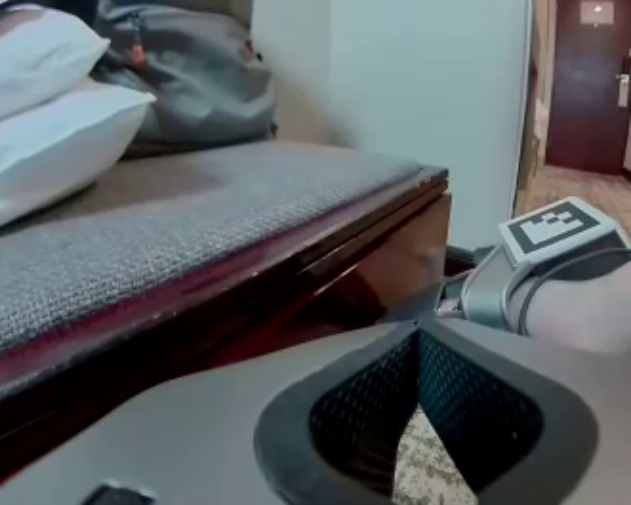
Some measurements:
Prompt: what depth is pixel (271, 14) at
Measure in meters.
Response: 0.663 meters

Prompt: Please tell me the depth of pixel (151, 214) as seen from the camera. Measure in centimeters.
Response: 18.4 centimeters

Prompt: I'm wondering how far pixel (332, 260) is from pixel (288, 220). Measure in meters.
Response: 0.038 meters

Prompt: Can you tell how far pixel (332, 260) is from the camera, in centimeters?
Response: 19.4 centimeters

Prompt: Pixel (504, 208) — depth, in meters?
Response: 0.681 meters

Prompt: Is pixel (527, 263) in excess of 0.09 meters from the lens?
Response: yes

